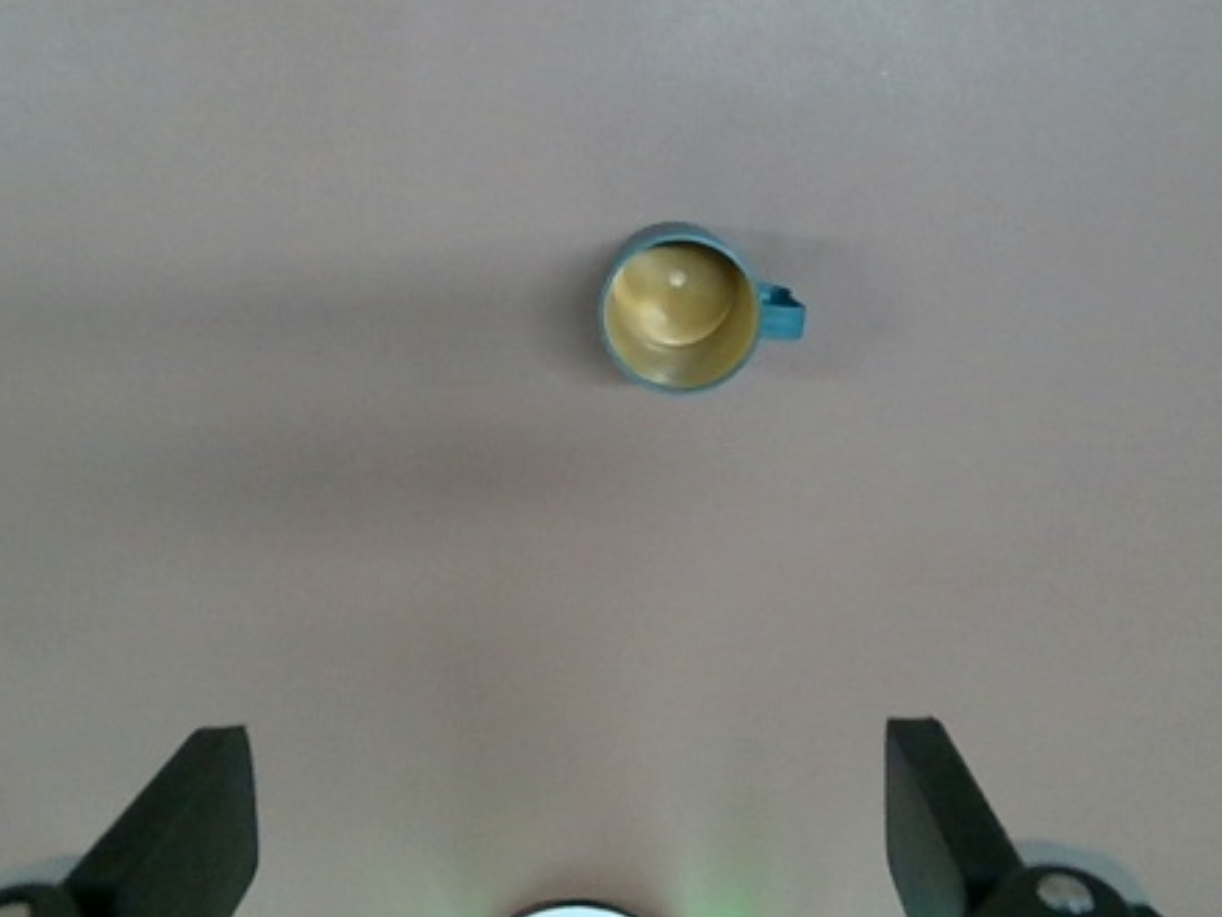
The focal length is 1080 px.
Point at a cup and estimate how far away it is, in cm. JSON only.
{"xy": [685, 311], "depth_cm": 62.5}
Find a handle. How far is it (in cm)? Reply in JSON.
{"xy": [780, 311], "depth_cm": 57.3}
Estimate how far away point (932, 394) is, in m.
0.641
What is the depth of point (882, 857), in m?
0.711
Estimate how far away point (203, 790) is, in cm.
13.3
